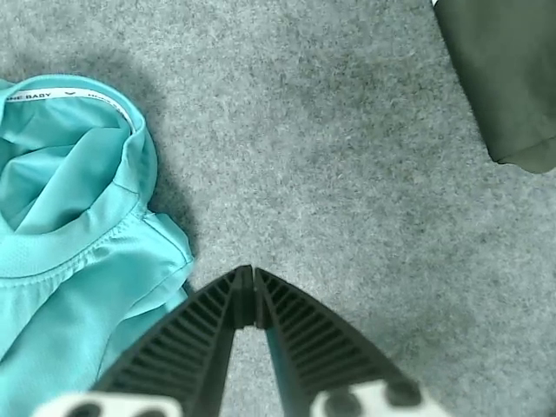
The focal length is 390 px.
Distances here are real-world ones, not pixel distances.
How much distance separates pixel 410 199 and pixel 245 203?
0.10 meters

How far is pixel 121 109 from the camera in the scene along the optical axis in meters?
0.23

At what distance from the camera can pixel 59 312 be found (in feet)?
0.62

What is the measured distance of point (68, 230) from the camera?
185 millimetres

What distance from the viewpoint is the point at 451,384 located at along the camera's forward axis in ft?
0.82

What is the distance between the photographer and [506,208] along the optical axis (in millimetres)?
238

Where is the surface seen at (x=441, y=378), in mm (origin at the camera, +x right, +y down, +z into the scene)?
(105, 108, 251)

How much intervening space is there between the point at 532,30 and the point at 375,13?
3.52 inches

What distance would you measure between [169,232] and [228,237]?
4.2 centimetres

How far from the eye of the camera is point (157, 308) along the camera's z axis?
0.24 m

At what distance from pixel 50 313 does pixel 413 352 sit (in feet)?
0.69

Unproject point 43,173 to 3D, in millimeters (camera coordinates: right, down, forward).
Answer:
(-129, -20, 219)

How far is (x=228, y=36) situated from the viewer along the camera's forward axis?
0.787 ft

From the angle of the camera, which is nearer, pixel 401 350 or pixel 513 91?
pixel 513 91

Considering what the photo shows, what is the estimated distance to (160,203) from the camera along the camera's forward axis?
25.3 cm

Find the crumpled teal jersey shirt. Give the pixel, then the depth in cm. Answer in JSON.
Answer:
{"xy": [62, 234], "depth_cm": 18.2}
